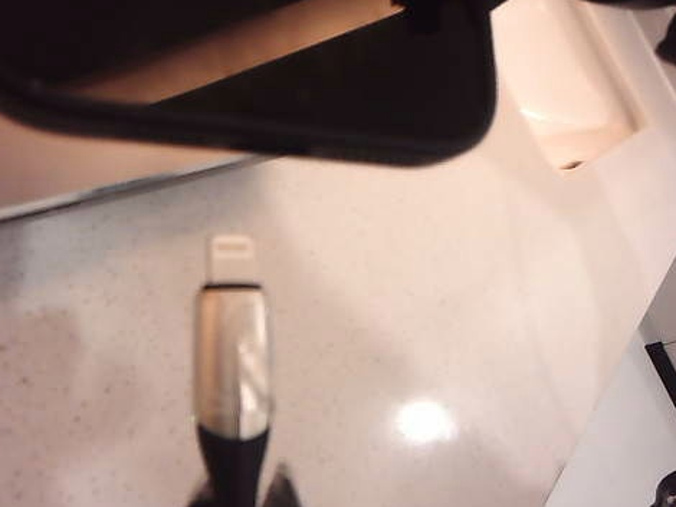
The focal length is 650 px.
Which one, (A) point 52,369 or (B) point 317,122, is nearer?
(B) point 317,122

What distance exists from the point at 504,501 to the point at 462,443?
1.33 inches

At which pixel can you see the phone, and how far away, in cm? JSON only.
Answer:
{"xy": [272, 85], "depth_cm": 9.0}

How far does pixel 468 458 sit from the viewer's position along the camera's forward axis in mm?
294

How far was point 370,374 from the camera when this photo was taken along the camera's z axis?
26.9cm

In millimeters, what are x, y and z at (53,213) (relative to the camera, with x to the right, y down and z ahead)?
(-76, -11, 172)

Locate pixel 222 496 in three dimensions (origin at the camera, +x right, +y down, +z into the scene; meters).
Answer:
(-0.015, 0.031, 0.083)

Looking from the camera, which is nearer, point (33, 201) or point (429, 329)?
point (33, 201)

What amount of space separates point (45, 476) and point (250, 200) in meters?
0.13

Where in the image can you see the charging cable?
(230, 356)

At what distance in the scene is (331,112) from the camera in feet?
0.30

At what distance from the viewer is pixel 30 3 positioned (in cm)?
7.7

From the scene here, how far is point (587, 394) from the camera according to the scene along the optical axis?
405 millimetres

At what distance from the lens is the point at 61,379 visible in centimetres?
17.4

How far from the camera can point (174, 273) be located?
21.5 cm

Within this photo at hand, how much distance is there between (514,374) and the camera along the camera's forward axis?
354 mm

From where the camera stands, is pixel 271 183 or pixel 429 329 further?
pixel 429 329

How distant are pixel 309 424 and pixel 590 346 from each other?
26.4 centimetres
